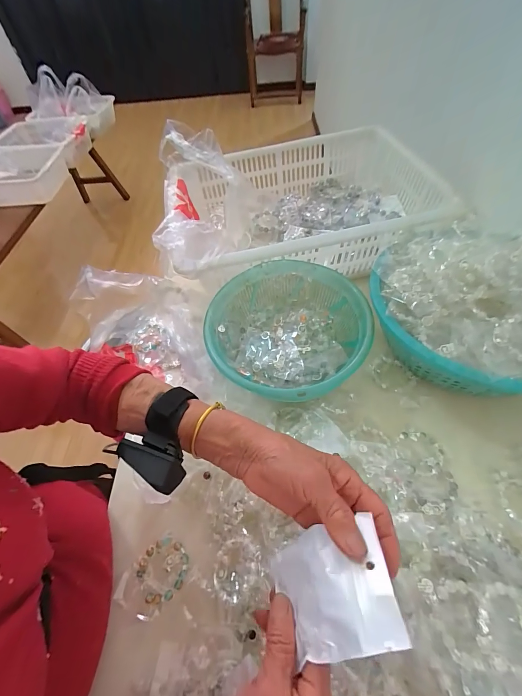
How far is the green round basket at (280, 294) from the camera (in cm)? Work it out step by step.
Opposite edges: (202, 330), (374, 330)
True size ≈ 25.6 cm
Size in pixels = 374 − 202 = 172 px
Focal length ≈ 300 px
Depth = focal length × true size ÷ size in pixels = 300 × 25.6 ÷ 172 = 44.7 cm
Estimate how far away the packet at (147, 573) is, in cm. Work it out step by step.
Opposite edges: (182, 544), (123, 608)
True size ≈ 10.1 cm
Size in pixels = √((182 − 123)² + (608 − 544)²) = 87 px
Depth = focal length × true size ÷ size in pixels = 300 × 10.1 ÷ 87 = 34.8 cm
